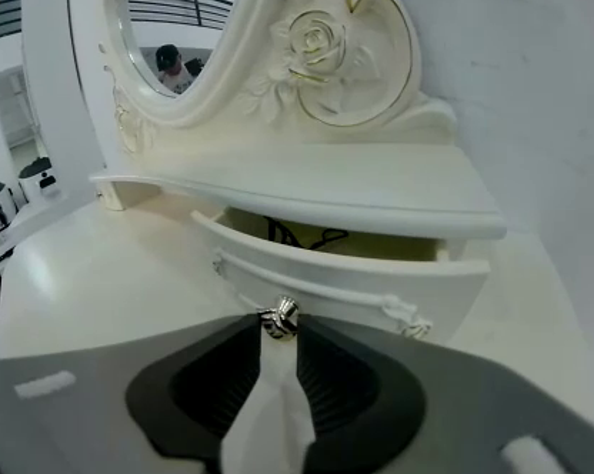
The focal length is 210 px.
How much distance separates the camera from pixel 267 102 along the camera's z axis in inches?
8.23

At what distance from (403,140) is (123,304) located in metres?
0.312

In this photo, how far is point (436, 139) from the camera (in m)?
0.155

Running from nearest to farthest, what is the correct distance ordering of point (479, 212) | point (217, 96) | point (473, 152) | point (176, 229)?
point (479, 212)
point (473, 152)
point (217, 96)
point (176, 229)

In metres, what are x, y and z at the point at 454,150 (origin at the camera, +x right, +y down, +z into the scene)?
(0.130, -0.066, 0.146)

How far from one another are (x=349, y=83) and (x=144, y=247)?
1.046 feet

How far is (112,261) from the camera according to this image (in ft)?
0.779

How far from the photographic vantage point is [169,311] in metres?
0.172

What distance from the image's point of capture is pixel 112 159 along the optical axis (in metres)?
0.724

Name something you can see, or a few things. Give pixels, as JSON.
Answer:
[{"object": "shiny faceted knob", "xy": [279, 317]}]

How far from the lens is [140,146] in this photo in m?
0.407

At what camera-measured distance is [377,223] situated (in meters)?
0.089

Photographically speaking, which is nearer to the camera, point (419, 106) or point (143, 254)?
point (419, 106)

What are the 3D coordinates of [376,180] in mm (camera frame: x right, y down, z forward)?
(46, -32, 119)

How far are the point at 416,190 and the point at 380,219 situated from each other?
0.032 meters

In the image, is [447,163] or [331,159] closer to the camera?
[447,163]

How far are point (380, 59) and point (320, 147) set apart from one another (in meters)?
0.098

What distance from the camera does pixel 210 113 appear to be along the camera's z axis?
0.251 meters
